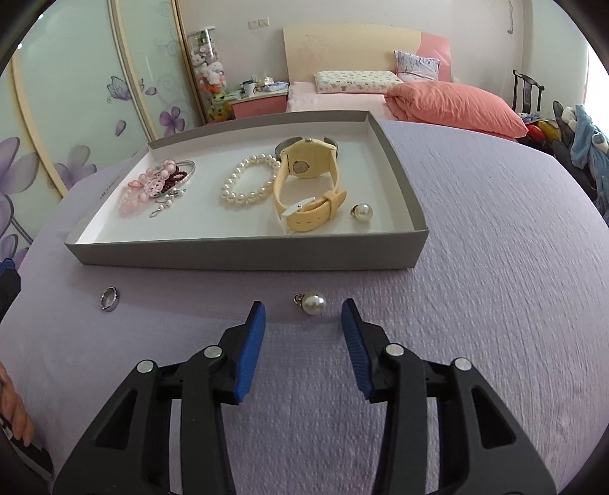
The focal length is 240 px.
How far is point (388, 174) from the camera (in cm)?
18.4
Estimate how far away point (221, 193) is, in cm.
20.7
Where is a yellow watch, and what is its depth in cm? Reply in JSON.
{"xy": [307, 158], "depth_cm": 18.8}
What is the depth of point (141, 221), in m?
0.201
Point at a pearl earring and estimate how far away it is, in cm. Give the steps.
Location: (311, 301)
Endpoints: (310, 291), (310, 315)
Size in pixels = 315 - 291 = 24 px
True size ≈ 1.3 cm
Depth = focal length * true size / size in pixels = 240 * 1.3 / 24 = 13.0 cm
